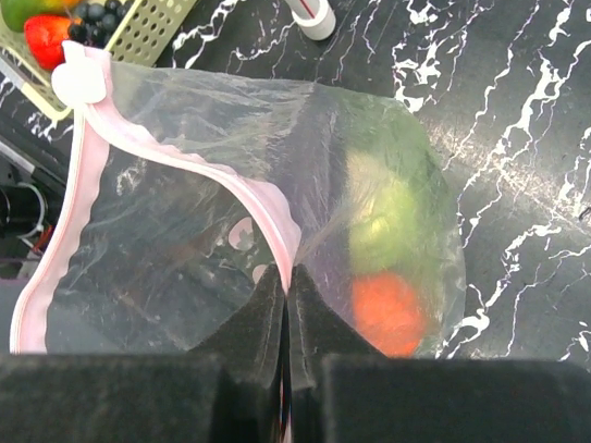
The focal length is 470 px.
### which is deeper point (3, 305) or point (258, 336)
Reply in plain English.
Measured from the camera, the farther of point (3, 305) and point (258, 336) is point (3, 305).

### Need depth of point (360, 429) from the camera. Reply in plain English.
The depth of point (360, 429) is 3.1 cm.

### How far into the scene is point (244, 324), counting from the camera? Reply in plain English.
The distance from the camera to point (244, 324) comes out to 9.5 cm.

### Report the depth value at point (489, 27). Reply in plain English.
Point (489, 27) lies at roughly 42.2 cm from the camera.

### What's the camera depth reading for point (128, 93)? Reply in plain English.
Point (128, 93) sits 16.4 cm from the camera.

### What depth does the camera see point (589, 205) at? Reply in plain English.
Point (589, 205) lies at roughly 40.3 cm from the camera.

